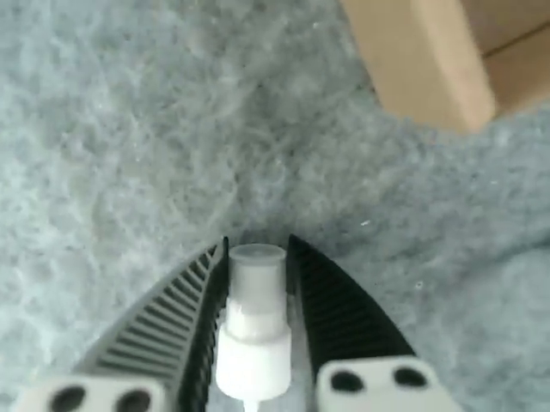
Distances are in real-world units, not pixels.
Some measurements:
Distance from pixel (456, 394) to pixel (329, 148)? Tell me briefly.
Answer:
~4.0 in
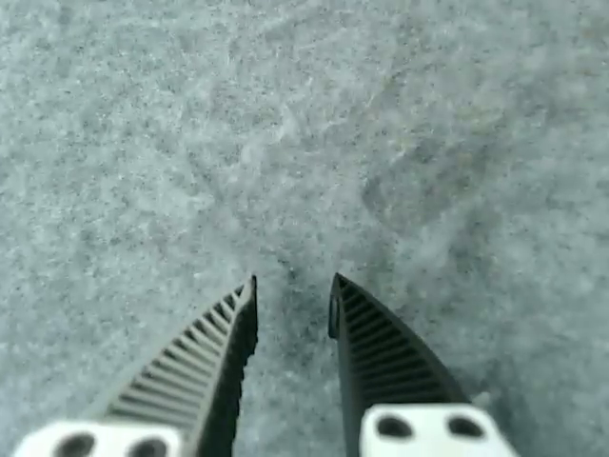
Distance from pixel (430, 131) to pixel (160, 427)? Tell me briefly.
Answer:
~5.3 in
